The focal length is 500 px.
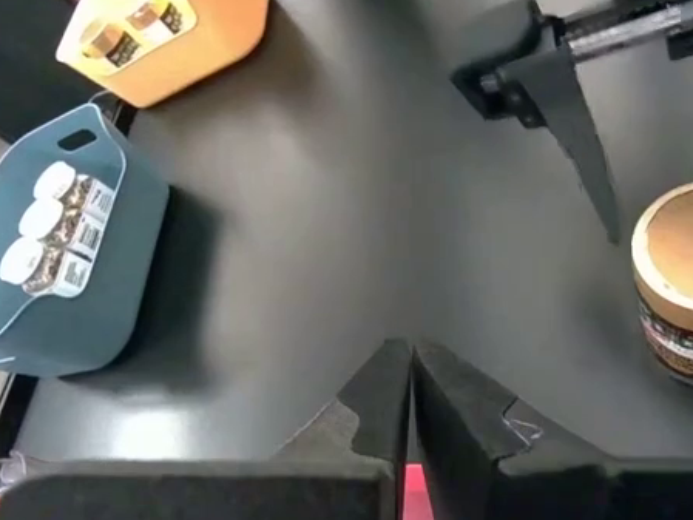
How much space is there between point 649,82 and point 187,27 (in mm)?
517

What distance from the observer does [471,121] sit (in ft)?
1.415

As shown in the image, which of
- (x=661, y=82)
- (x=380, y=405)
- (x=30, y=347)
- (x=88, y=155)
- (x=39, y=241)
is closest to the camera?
(x=380, y=405)

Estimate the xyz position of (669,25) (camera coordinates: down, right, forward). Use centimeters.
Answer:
(-9.1, 12.5, 18.9)

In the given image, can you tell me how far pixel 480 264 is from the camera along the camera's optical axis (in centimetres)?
36.4

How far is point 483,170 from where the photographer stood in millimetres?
402

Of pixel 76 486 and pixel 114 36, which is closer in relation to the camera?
pixel 76 486

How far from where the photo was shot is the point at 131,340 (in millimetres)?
527

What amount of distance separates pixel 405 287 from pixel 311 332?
8.8cm

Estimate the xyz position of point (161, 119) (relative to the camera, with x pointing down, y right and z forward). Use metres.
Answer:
(-0.199, -0.262, 0.719)

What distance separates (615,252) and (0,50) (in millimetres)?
1986

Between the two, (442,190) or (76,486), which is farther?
(442,190)

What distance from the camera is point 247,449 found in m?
0.392

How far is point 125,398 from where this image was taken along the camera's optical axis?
490mm

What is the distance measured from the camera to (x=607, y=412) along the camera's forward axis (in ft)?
0.917

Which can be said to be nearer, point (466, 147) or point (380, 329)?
point (380, 329)

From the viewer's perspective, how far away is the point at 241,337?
45.1 centimetres

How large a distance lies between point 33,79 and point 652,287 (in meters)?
2.045

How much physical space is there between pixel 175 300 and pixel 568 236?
38.1cm

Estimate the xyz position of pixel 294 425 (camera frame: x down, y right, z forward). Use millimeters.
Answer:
(126, -40, 382)

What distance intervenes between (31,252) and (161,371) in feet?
0.563

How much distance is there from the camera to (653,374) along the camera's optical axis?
276 mm

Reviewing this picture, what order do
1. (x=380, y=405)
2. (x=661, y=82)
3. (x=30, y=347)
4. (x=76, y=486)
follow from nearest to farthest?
(x=76, y=486), (x=380, y=405), (x=661, y=82), (x=30, y=347)
